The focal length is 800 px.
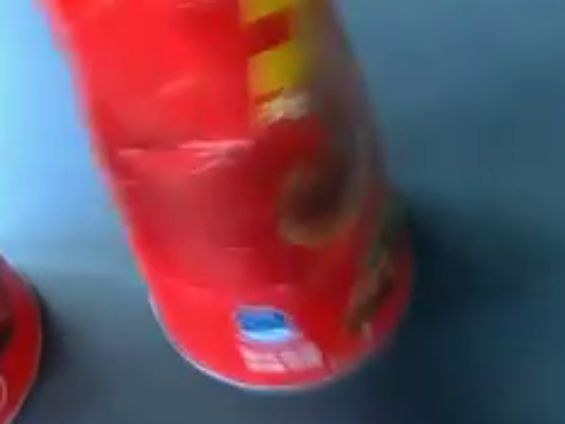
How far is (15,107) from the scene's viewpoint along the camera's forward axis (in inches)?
9.72

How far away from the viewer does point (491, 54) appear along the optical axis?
0.234m

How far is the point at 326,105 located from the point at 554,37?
131 mm

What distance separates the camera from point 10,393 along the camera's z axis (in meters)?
0.189

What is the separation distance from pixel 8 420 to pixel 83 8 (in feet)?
0.407

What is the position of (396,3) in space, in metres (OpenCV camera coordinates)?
(0.035, -0.066, 0.250)

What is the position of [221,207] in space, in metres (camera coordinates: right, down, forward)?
(-0.011, -0.001, 0.134)

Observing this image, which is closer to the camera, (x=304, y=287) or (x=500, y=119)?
(x=304, y=287)

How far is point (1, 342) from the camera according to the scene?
0.600ft

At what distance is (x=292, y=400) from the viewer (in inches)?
7.38

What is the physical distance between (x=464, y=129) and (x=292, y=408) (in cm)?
8.9

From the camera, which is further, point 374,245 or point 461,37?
point 461,37

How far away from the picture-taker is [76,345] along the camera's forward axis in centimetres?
20.1

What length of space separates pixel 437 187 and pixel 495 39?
54 mm

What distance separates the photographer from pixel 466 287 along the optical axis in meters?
0.199

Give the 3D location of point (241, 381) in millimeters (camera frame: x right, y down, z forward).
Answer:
(-10, 38, 185)

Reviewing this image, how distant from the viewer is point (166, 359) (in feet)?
0.643

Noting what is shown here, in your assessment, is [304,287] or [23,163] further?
[23,163]

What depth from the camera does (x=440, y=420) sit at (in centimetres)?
18.3

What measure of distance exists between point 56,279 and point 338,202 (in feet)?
0.323
